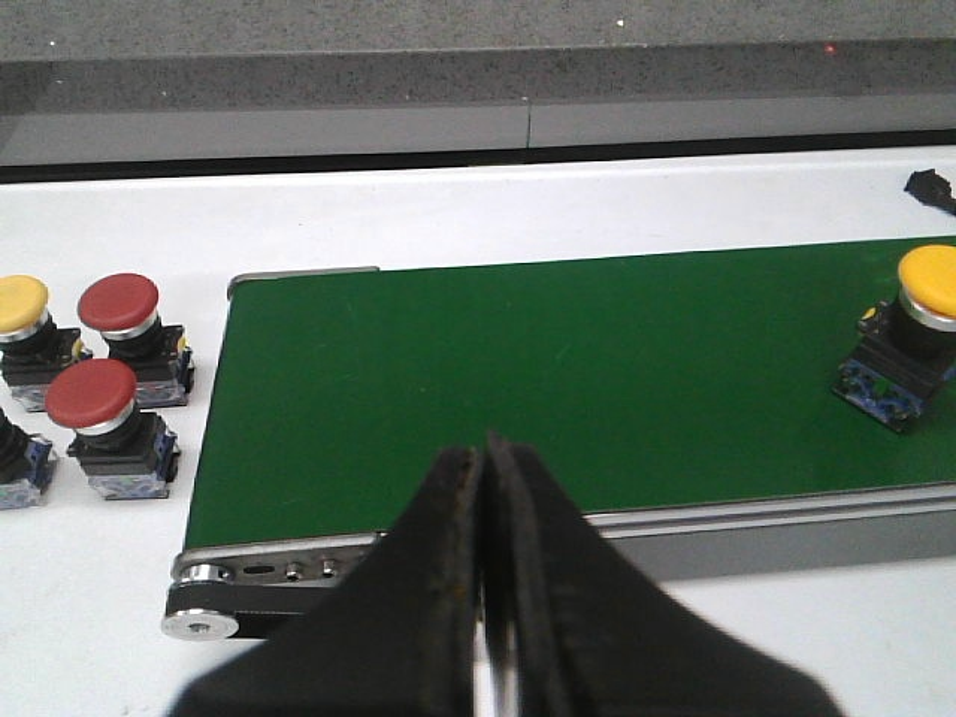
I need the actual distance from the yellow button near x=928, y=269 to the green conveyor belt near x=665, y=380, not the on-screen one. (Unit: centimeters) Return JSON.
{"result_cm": 11.5}
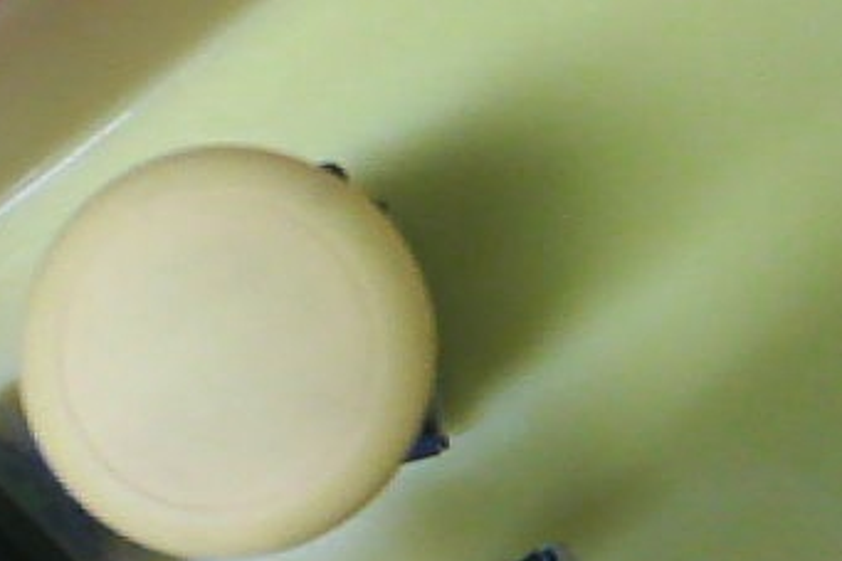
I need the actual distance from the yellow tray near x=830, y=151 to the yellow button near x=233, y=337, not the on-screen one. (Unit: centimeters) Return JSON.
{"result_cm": 10.9}
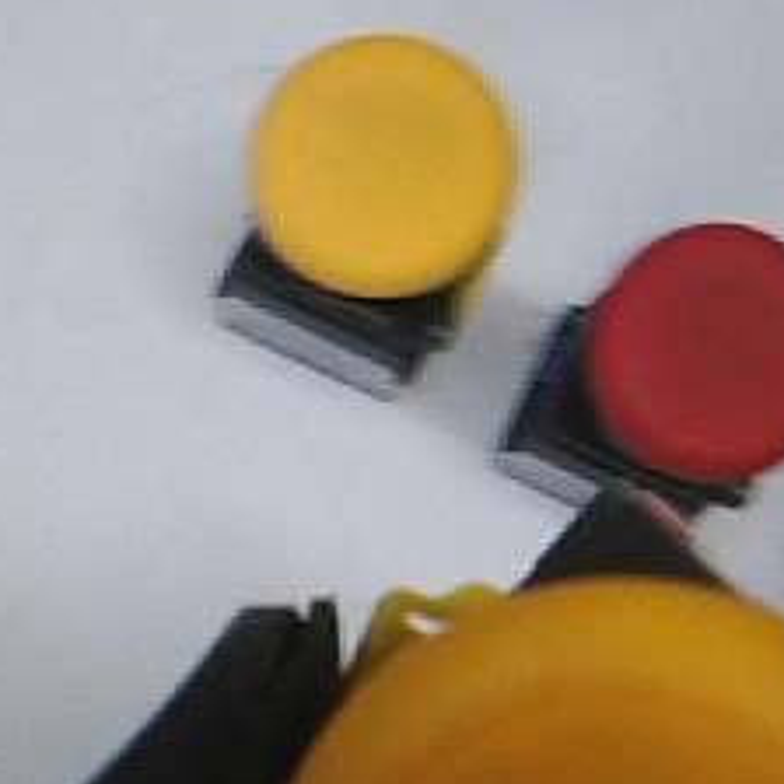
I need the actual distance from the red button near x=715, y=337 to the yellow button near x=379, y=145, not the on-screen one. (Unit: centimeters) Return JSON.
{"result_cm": 5.5}
